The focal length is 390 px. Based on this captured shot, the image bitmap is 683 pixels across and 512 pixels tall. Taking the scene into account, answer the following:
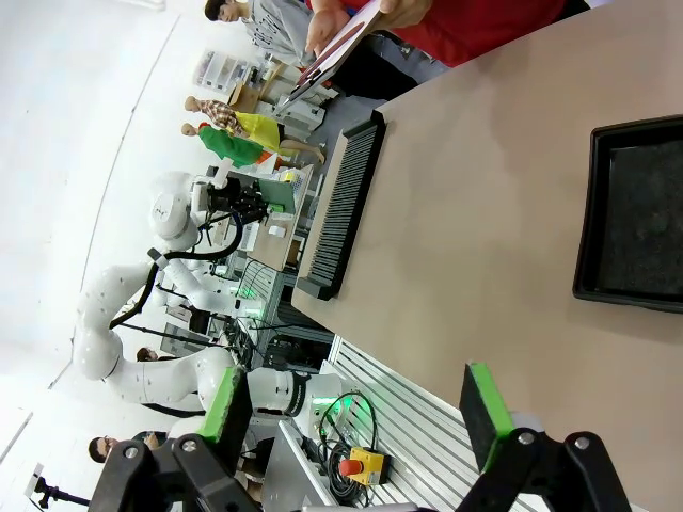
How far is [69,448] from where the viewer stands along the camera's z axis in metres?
2.79

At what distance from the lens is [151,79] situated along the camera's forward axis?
4.42 m

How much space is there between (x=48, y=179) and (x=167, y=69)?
2230 mm

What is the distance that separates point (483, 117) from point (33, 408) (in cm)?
475.1

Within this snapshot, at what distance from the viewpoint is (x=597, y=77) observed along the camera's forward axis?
379 millimetres

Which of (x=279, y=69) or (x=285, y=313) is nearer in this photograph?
(x=285, y=313)

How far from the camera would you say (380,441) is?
842 millimetres

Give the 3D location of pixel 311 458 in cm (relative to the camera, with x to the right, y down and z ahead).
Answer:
(-9.9, 59.1, 106.8)

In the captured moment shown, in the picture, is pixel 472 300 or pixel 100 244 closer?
pixel 472 300

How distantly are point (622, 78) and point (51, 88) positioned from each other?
5897 mm

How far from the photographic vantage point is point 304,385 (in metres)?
1.01

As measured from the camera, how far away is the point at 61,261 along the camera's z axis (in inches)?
165.40

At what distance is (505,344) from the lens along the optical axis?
1.443 feet

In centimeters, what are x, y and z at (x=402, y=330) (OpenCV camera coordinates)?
(10.1, 11.2, 64.5)

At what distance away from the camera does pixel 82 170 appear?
4181mm

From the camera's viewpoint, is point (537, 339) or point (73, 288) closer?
point (537, 339)

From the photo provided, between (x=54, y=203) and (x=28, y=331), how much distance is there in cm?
184.2

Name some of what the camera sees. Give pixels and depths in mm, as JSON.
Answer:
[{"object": "PCB", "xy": [281, 194], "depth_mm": 985}, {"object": "rack", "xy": [342, 203], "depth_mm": 970}]
